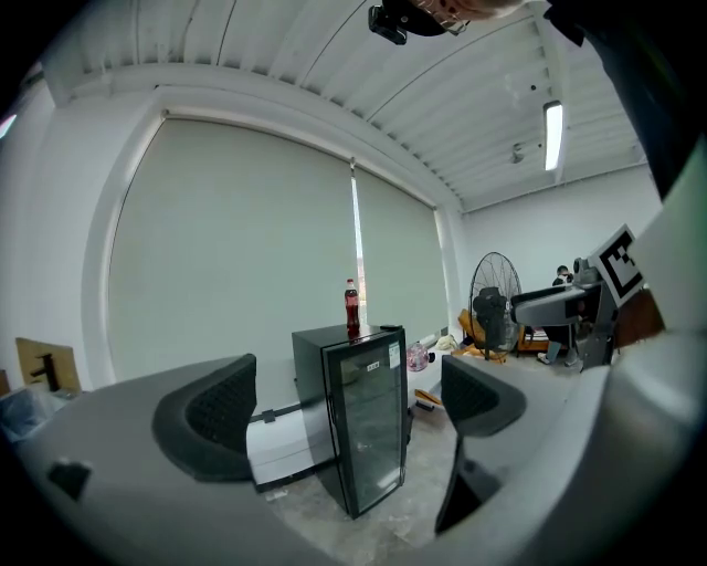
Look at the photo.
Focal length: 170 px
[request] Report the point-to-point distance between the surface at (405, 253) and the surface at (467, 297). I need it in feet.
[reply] approximately 5.2 ft
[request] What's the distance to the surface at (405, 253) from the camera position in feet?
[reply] approximately 6.0 ft
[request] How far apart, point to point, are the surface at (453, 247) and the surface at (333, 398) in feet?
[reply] approximately 8.7 ft
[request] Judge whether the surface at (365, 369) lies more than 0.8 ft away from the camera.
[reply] yes
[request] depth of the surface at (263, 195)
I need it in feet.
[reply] approximately 3.1 ft
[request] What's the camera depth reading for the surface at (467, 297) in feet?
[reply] approximately 8.1 ft
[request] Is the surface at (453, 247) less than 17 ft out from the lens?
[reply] yes
